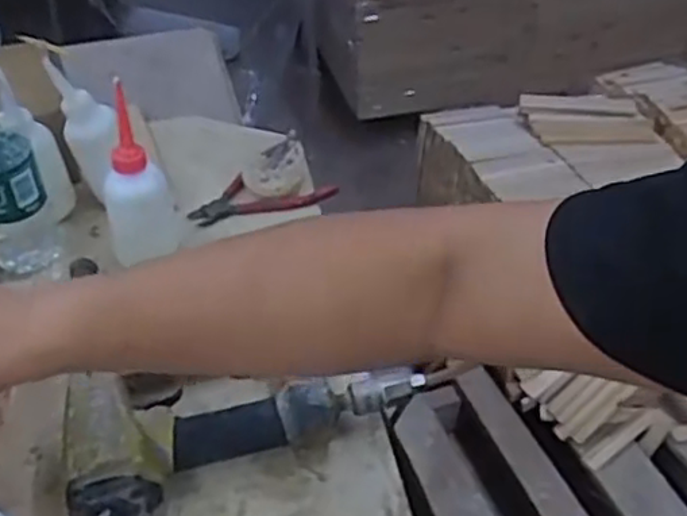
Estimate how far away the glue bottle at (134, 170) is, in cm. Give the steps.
Opposite edges: (116, 79), (151, 259)
True size ≈ 16.4 cm
Apparent size = √((151 − 116)² + (259 − 79)²) = 183 px
Focal length ≈ 800 px
Distance = focal length × true size ÷ apparent size = 800 × 16.4 ÷ 183 = 71.7 cm
